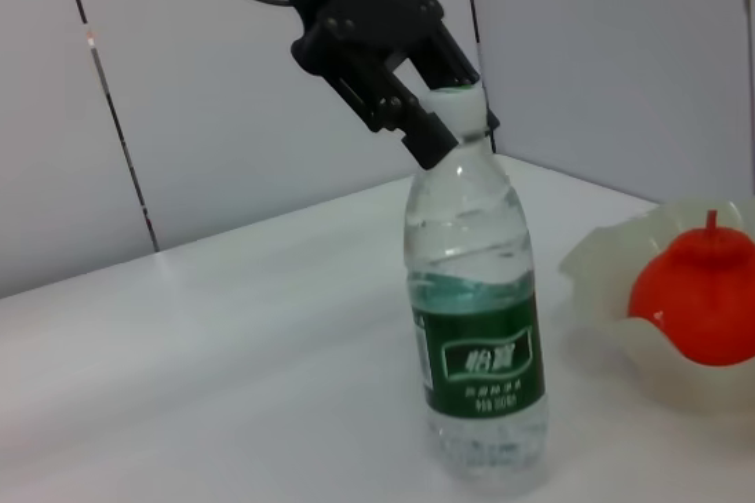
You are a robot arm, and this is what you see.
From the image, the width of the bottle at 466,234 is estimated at 2.3 inches.
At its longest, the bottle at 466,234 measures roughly 7.9 inches.
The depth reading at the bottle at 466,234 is 14.9 inches.
